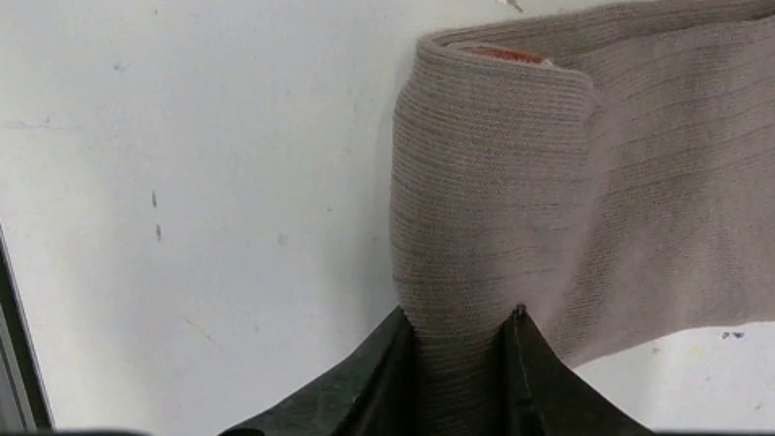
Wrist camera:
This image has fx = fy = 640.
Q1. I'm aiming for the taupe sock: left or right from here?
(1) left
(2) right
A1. (2) right

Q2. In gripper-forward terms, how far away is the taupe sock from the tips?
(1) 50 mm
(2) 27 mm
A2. (2) 27 mm

